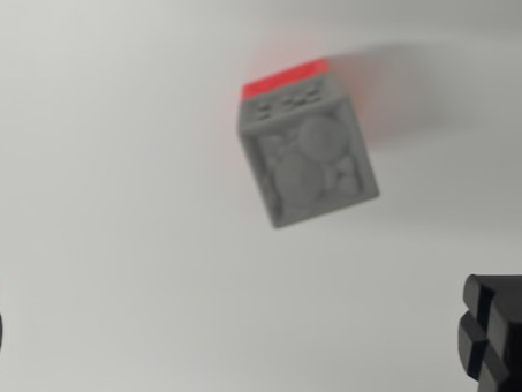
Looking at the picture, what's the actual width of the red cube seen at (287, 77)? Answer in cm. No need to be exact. 5 centimeters.
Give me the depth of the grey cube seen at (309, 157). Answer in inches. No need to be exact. 11 inches.
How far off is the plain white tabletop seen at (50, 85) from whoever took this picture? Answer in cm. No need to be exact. 38 centimeters.
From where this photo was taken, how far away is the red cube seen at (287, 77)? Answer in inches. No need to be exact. 14 inches.
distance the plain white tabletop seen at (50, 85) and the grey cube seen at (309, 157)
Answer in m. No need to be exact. 0.19 meters.
